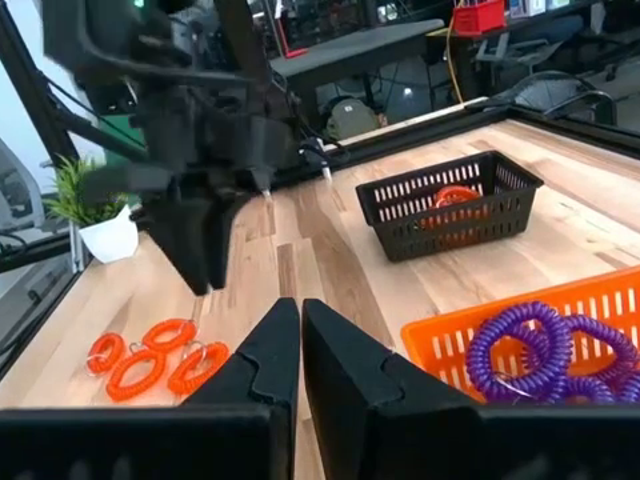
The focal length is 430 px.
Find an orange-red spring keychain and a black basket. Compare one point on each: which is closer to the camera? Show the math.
Orange-red spring keychain: at (110, 347), depth ≈ 45.8 cm
Black basket: at (420, 231), depth ≈ 41.1 cm
Comparison: 41.1 < 45.8
Closer to the camera: black basket
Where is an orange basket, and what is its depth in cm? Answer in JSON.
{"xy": [631, 298], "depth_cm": 24.7}
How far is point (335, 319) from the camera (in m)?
0.090
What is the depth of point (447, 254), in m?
0.423
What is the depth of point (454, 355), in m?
0.264
